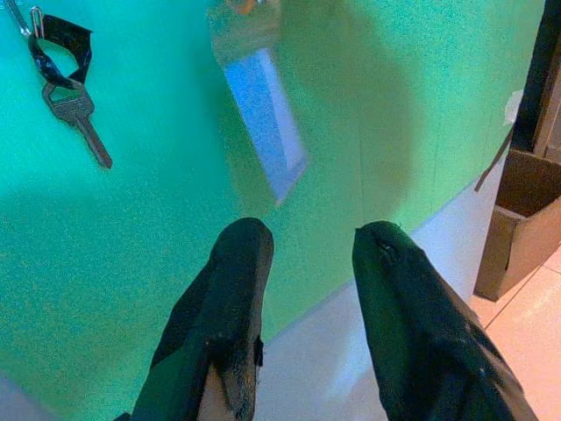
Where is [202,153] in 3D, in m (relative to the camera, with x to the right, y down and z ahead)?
(-0.044, -0.032, 0.196)

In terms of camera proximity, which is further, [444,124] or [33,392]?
[444,124]

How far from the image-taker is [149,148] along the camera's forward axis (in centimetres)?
17.3

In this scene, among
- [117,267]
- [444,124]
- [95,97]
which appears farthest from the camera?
[444,124]

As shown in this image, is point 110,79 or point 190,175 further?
point 190,175

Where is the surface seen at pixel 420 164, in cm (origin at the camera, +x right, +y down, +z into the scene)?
(13.9, -4.7, 36.2)

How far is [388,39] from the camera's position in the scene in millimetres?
257

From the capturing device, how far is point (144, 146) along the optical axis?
0.561 ft

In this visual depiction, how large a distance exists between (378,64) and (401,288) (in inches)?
9.10

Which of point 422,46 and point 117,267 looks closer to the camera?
point 117,267

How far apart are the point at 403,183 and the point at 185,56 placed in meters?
0.255

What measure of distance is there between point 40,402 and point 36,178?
5.34 inches

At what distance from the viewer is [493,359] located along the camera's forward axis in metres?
0.061

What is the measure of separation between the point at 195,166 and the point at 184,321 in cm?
14.0

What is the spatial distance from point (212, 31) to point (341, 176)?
15.4 centimetres

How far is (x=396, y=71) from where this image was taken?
0.911ft

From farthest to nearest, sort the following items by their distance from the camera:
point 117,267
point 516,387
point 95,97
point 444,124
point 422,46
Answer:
point 444,124 → point 422,46 → point 117,267 → point 95,97 → point 516,387

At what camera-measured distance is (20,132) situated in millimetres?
134

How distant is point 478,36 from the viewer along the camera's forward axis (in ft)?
1.083

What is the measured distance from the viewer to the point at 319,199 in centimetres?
28.2

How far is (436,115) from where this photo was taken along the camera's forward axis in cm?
34.1

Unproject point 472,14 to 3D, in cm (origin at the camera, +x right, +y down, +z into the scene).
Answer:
(16.4, -17.1, 30.8)

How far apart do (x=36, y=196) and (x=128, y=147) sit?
42mm
